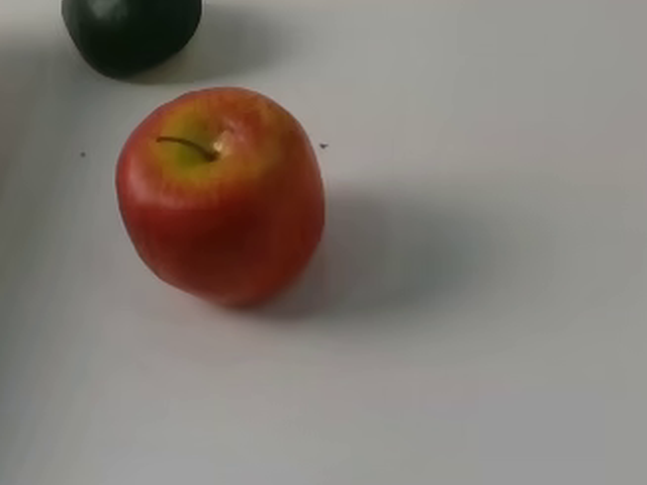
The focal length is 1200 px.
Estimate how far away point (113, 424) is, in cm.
44.8
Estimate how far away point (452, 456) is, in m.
0.430
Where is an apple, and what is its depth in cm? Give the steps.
Position in the image: (216, 181)
Edge pixels: (195, 91), (248, 306)
Size in the image = √((248 − 195)² + (306 − 91)²) = 221 px
True size ≈ 8.6 cm
Distance from the camera = focal length × true size / size in the image = 1200 × 8.6 / 221 = 46.7 cm
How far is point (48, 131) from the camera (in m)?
0.555
